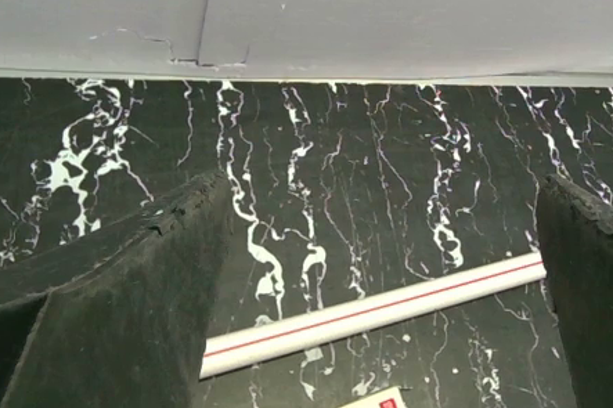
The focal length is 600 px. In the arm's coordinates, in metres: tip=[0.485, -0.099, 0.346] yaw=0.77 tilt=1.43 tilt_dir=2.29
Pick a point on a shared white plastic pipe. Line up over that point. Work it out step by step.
Shared white plastic pipe: at (237, 350)
Going straight down, the gripper lands at: (215, 376)
Error right in the picture ≈ 0.010 m
Error up in the picture ≈ 0.015 m
Picture right, in the arm's axes = (cos(yaw), sin(yaw)) = (cos(0.77), sin(0.77)) = (0.718, 0.696)
Picture up, in the arm's axes = (-sin(yaw), cos(yaw)) = (-0.696, 0.718)
Move = error right × picture right + error up × picture up = 0.010 × (0.718, 0.696) + 0.015 × (-0.696, 0.718) = (-0.003, 0.018) m
New position = tip + move = (0.485, -0.099) + (-0.003, 0.018) = (0.482, -0.081) m
Length of the move = √((-0.003)² + 0.018²) = 0.018 m
Lined up before moving (within 0.02 m)? 0.018 < 0.02, so yes
